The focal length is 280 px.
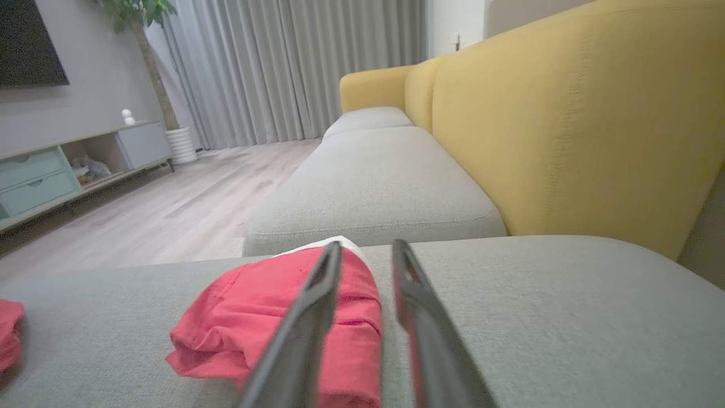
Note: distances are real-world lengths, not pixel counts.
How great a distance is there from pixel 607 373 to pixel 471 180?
54.7cm

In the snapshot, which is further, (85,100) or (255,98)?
(255,98)

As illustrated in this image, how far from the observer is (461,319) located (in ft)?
0.851

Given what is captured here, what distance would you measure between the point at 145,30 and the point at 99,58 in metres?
0.706

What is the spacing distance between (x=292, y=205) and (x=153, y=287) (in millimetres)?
316

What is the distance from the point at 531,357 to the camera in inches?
8.65

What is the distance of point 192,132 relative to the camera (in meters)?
3.485

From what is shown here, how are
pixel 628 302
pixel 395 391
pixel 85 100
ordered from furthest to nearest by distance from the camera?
pixel 85 100
pixel 628 302
pixel 395 391

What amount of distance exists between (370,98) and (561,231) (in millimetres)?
2381

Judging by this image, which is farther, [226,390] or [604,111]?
[604,111]

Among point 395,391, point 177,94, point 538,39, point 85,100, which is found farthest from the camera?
point 177,94

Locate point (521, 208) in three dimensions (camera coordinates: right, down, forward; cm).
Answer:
(30.9, -3.6, 54.3)

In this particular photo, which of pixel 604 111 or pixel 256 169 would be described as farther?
pixel 256 169

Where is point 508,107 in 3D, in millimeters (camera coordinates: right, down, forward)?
(297, -245, 567)

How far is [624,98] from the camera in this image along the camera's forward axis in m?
0.383

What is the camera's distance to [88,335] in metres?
0.291

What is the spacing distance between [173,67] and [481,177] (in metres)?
3.940

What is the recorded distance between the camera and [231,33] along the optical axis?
304.9cm

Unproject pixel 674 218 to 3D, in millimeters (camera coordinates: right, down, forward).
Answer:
(538, -14, 458)

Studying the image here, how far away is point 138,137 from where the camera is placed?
2.290 metres

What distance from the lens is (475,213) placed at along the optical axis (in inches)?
22.17

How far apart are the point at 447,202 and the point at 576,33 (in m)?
0.332

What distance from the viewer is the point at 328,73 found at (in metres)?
3.213
